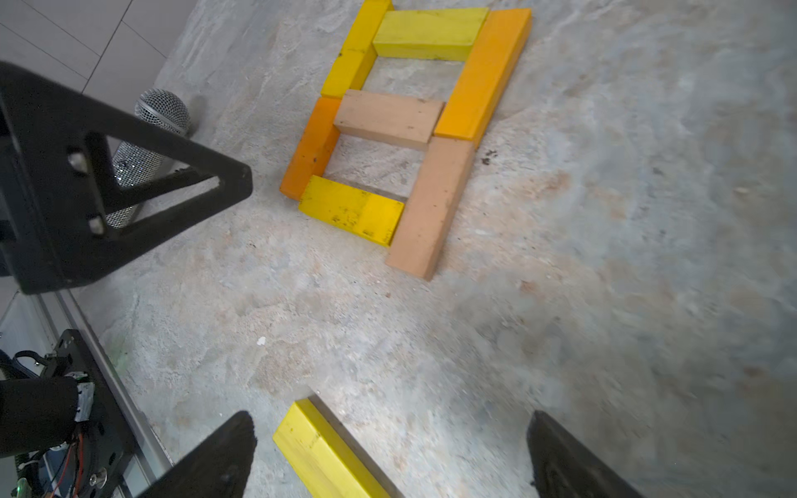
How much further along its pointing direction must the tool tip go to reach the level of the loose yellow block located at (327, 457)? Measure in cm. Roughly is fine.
~4 cm

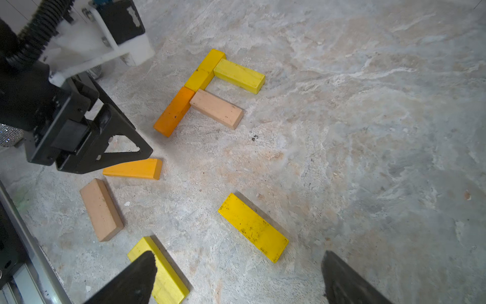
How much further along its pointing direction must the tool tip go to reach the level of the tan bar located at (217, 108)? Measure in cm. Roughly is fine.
~23 cm

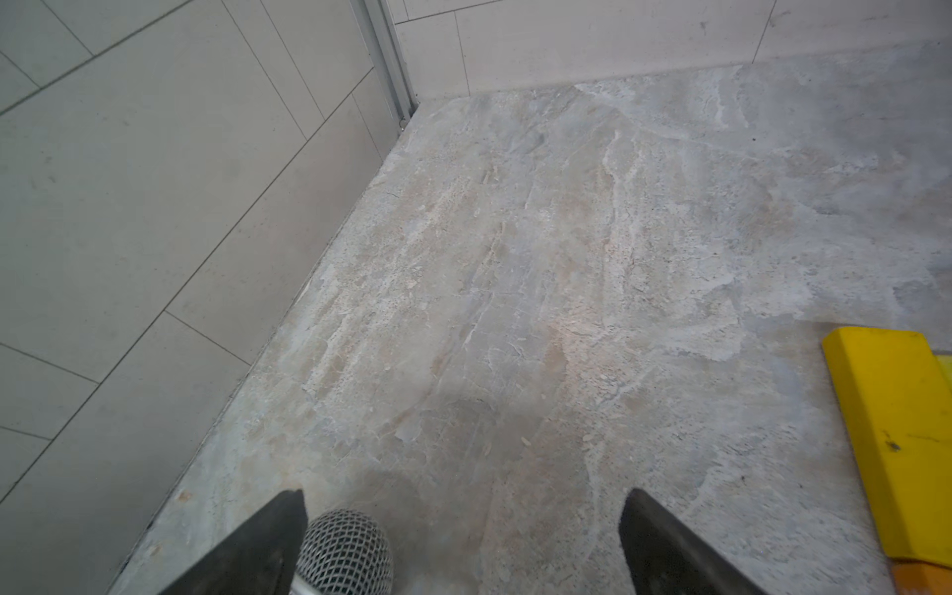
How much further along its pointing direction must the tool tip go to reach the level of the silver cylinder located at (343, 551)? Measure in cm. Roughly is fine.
~2 cm

